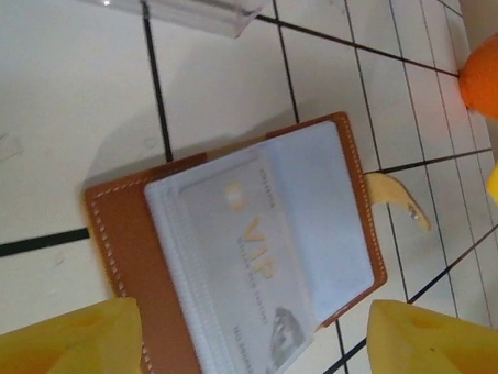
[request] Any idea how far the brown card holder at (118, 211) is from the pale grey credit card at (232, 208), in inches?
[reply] approx. 1.9 inches
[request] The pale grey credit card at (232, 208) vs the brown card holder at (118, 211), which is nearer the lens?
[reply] the brown card holder
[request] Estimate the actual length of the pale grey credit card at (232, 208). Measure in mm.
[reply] approx. 88 millimetres
